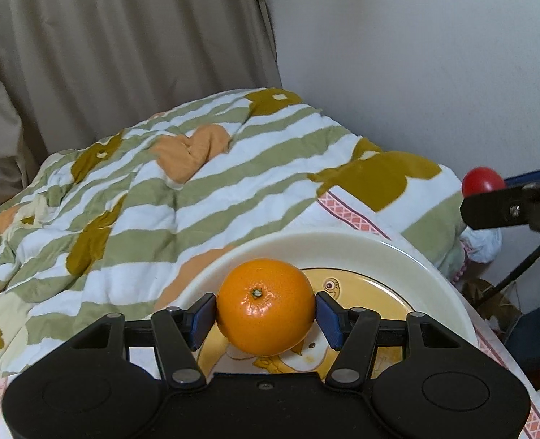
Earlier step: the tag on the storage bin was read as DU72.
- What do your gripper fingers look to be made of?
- Black plastic
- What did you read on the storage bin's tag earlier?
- The storage bin's tag read DU72.
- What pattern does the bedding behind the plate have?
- It has wavy green and white stripes with mustard and tan shapes on it.
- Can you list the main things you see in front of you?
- Orange fruit, plate, striped bedding, curtain, wall, small red ball-like object
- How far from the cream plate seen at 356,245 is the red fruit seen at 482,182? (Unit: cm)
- 10.1 centimeters
